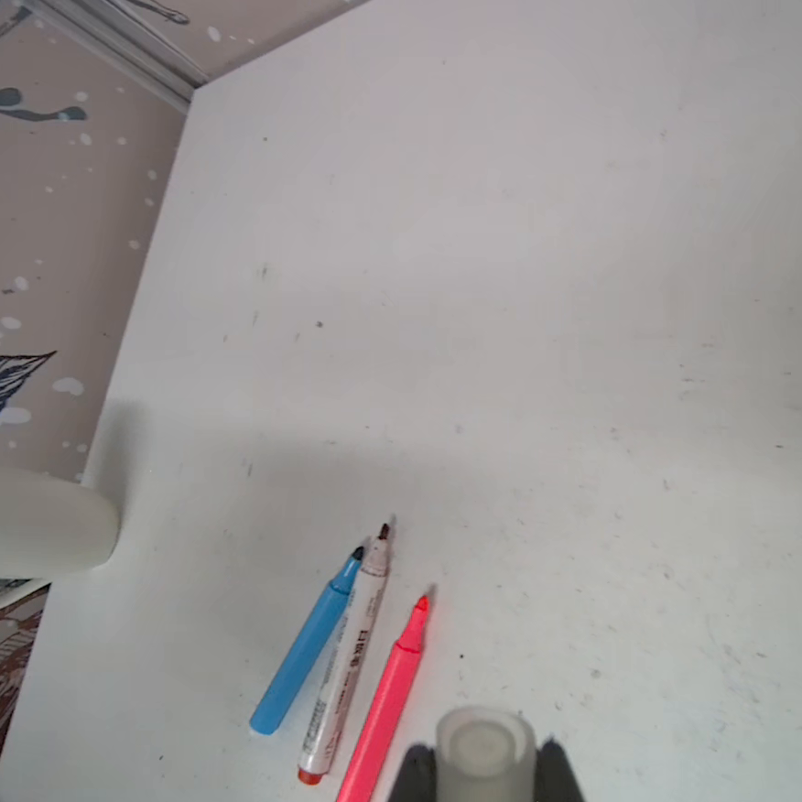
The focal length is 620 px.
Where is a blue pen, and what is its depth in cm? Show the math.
Pixel: (313, 638)
Edge pixels: (258, 733), (364, 549)
Apparent span = √((364 − 258)² + (733 − 549)²) = 212 px
Real span ≈ 11.8 cm
Depth = focal length × real span / apparent span = 620 × 11.8 / 212 = 34.5 cm
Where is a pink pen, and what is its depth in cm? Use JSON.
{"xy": [405, 656], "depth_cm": 30.7}
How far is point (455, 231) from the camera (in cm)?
37.3
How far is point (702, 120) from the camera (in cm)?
28.9
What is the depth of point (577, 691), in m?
0.262
